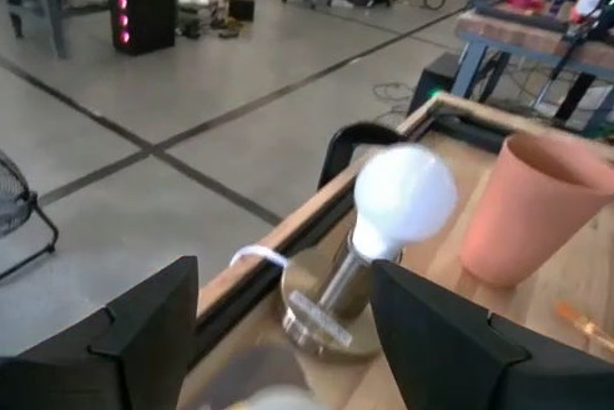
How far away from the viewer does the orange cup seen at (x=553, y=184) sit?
About 0.292 m.
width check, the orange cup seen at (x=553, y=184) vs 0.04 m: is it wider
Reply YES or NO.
YES
